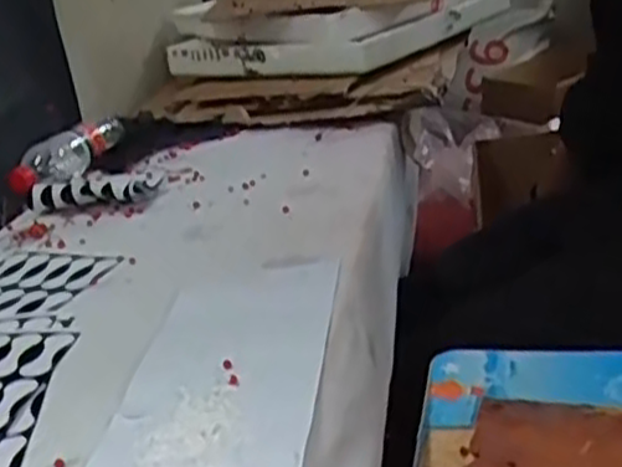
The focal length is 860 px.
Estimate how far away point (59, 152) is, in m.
1.19
